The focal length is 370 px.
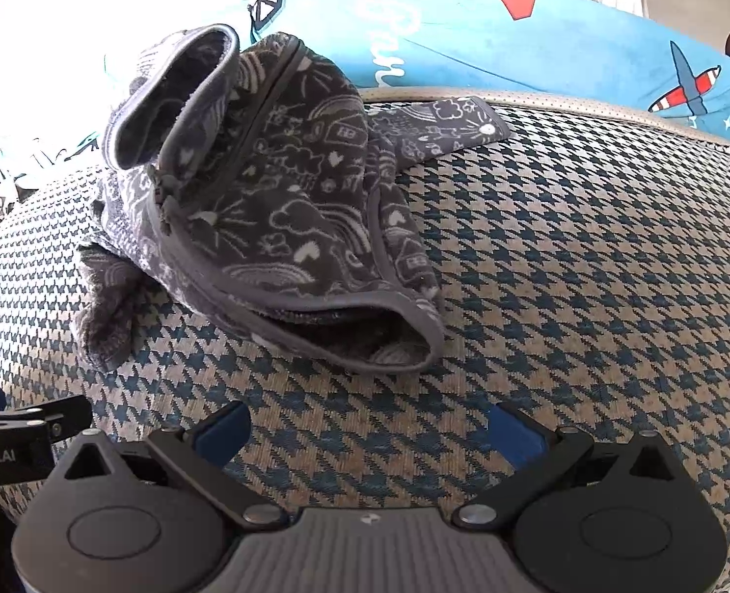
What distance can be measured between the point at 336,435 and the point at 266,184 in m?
0.15

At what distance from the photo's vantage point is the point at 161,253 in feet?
0.56

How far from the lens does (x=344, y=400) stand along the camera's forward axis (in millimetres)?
184

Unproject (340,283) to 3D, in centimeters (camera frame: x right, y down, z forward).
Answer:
(-1.2, -0.7, 18.6)

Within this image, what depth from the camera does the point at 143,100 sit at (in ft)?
0.50

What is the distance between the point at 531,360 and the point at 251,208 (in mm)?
178

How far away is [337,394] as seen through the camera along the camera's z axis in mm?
187

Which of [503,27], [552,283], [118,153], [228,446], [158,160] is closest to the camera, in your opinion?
[228,446]

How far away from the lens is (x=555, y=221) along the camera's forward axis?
253mm

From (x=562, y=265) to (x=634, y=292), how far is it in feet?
0.19

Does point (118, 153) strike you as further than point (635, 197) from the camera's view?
No

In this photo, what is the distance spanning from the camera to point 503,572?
38 mm

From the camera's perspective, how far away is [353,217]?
0.23m

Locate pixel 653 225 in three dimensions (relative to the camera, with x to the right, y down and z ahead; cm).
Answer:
(25.3, -6.8, 24.3)

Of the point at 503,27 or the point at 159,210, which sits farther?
the point at 503,27

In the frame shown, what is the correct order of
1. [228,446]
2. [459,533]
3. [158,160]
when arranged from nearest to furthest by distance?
[459,533] < [228,446] < [158,160]

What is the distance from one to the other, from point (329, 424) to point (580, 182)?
296 millimetres

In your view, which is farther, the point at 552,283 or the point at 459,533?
the point at 552,283

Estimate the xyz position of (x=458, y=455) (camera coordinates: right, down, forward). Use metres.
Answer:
(0.045, 0.075, 0.158)

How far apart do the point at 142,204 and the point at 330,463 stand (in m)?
0.18

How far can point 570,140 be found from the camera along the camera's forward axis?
0.33 m

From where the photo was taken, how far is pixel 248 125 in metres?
0.24

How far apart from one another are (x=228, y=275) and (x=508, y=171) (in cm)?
25.8
